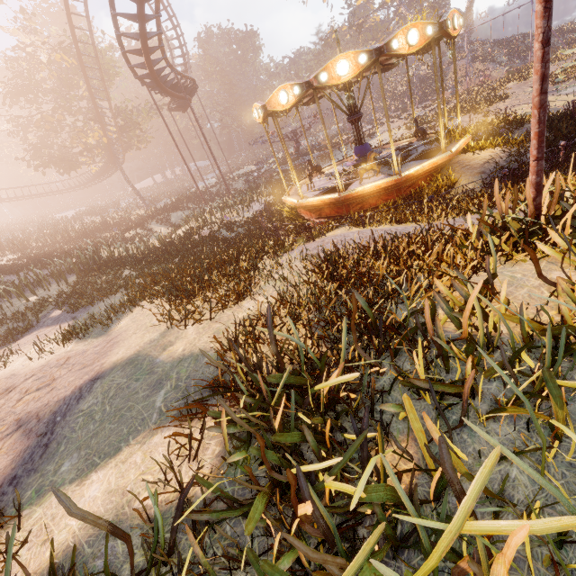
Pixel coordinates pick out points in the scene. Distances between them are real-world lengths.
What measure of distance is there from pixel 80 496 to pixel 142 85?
22.5 meters

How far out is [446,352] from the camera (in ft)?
9.41

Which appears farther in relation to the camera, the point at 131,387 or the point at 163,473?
the point at 131,387

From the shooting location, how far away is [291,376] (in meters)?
3.12

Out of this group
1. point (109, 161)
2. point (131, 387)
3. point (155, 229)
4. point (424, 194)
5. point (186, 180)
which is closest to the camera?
point (131, 387)

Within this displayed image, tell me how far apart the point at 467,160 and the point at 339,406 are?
10518 mm

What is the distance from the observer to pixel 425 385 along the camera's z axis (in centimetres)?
254

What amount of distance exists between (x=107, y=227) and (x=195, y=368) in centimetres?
3320

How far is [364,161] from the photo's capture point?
12289 millimetres

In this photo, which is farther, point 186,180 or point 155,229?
point 186,180

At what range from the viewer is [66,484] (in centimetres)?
367

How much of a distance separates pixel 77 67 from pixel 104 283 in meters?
33.1

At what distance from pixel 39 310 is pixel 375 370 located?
45.0 ft

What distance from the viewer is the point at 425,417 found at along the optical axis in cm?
213

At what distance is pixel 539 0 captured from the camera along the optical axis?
3314mm

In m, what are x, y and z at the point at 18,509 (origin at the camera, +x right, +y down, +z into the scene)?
(-3.16, 2.60, 3.38)

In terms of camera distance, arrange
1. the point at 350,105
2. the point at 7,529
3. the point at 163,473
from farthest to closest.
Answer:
1. the point at 350,105
2. the point at 7,529
3. the point at 163,473

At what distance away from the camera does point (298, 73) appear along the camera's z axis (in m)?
79.5

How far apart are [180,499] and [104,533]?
4.41 ft

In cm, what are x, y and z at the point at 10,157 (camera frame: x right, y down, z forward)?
(-5227, -2465, 5422)

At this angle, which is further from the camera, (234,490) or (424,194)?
(424,194)

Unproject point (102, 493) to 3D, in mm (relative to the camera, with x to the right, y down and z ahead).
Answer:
(-2172, 2403, 3365)

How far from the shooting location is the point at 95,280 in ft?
41.9
